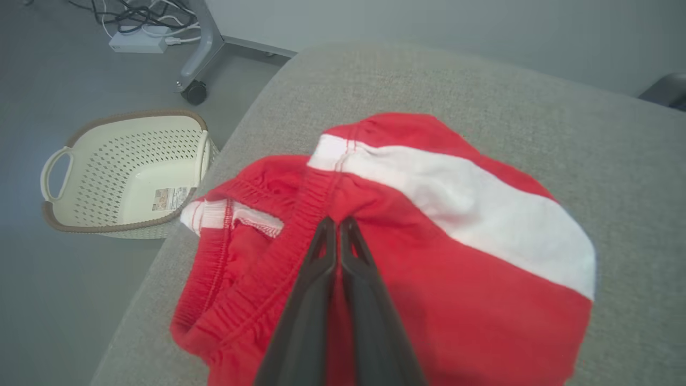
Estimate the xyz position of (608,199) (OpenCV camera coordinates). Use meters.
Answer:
(0.176, 0.008, 0.170)

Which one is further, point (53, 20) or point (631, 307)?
point (53, 20)

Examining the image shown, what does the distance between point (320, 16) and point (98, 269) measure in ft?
2.142

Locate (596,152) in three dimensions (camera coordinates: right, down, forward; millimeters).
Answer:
(186, -26, 189)

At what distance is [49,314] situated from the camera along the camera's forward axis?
0.456 meters

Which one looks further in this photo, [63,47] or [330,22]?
[63,47]

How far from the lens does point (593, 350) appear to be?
0.132 metres

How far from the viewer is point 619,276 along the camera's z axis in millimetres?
147

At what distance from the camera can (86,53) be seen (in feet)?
2.518

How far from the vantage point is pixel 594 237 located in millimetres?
158

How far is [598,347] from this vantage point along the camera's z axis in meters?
0.133

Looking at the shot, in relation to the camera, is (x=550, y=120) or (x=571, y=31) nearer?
(x=550, y=120)

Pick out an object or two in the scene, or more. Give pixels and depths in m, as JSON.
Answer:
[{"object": "cream perforated basket", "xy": [102, 161], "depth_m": 0.500}, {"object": "paper label", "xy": [170, 199], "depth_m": 0.530}]

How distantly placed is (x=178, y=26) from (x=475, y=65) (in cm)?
86.8

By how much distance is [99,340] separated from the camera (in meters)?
0.438

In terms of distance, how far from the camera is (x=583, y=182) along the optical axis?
0.578 feet

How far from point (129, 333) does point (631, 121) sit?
40.0 cm

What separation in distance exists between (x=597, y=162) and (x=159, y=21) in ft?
3.434
